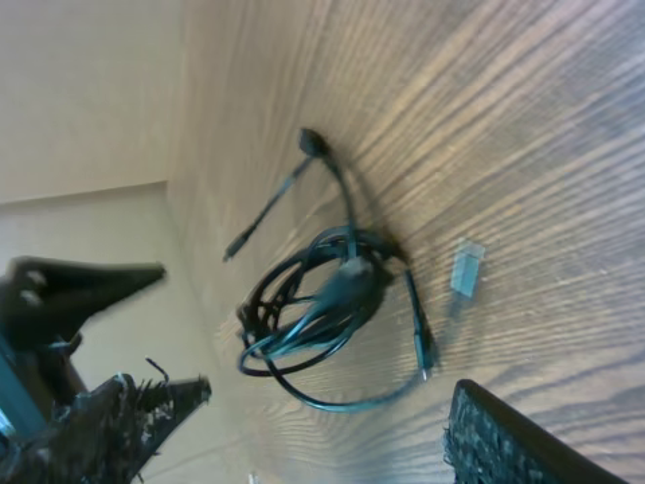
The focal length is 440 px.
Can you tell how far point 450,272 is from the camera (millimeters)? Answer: 259 millimeters.
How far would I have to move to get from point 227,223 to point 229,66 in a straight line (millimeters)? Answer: 230 millimeters.
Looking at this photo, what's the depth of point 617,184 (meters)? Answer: 0.169 meters.
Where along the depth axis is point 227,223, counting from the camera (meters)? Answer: 0.639 meters.
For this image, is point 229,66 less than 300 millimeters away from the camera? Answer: No.
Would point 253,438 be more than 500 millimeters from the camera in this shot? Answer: Yes.
